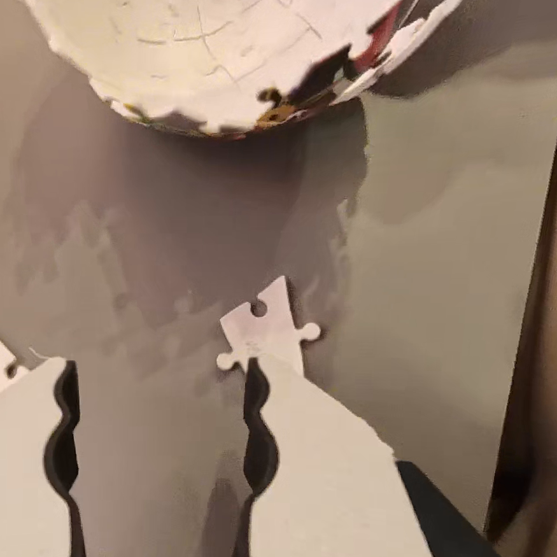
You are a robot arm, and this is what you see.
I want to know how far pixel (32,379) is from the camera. about 0.103 m
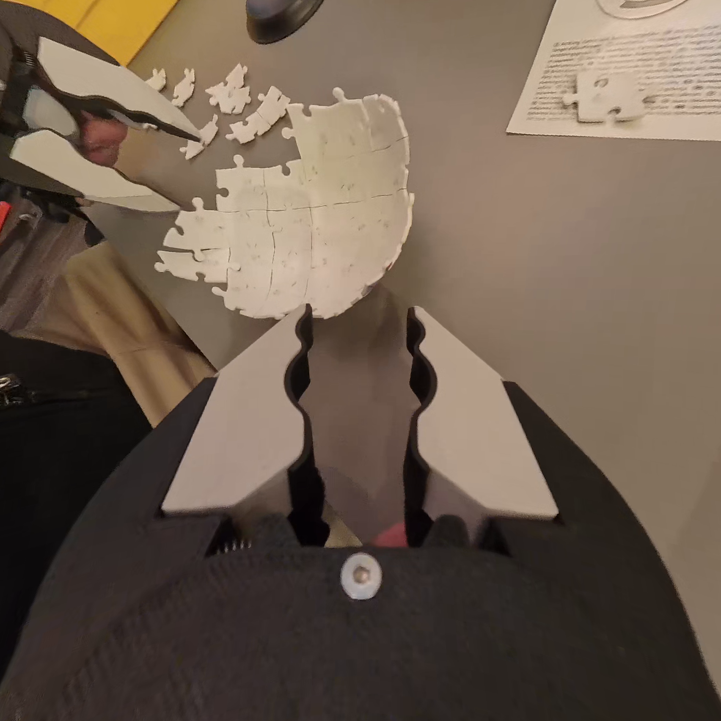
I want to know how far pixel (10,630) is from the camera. about 0.155 m
